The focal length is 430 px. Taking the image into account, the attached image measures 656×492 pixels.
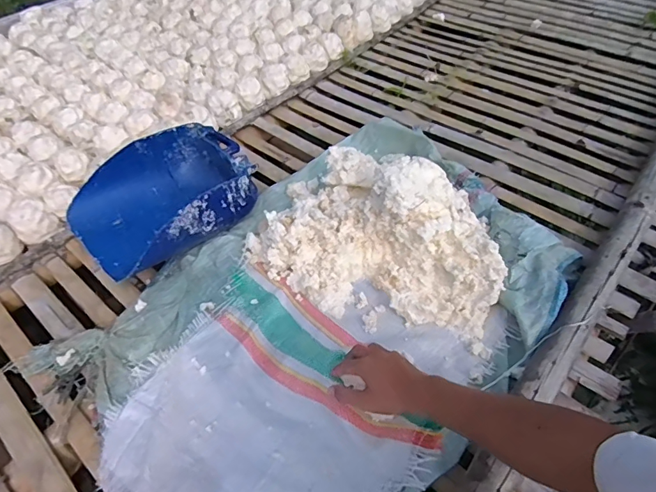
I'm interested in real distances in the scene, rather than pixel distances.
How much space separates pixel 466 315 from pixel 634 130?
69.9cm

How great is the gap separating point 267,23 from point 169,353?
1.114 meters

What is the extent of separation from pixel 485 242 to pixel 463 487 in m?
0.392

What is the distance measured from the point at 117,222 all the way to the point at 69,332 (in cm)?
24.5

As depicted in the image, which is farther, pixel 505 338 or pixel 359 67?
pixel 359 67

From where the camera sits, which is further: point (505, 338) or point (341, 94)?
point (341, 94)

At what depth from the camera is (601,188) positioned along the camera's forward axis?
87.1 centimetres

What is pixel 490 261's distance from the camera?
2.346 ft

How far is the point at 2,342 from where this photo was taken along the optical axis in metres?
0.855

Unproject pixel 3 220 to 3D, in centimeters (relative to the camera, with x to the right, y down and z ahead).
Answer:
(-65.2, -5.2, 97.2)

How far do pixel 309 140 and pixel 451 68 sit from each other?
0.510 metres

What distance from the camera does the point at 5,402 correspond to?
77.1cm

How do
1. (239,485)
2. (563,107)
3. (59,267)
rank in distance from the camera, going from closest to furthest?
1. (239,485)
2. (59,267)
3. (563,107)

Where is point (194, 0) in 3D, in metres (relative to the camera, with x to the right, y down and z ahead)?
(-0.443, -0.832, 1.540)

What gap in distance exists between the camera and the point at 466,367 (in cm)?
67.1

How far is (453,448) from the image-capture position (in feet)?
1.877

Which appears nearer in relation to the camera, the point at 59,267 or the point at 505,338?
the point at 505,338

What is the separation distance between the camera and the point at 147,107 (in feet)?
3.808

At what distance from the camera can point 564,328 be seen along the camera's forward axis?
0.615 metres

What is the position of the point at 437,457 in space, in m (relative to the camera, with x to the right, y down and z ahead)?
(0.146, 0.278, 0.555)

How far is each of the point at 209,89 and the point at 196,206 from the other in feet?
1.693

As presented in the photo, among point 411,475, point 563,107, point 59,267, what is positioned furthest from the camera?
point 563,107

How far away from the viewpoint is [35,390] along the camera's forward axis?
2.525 ft
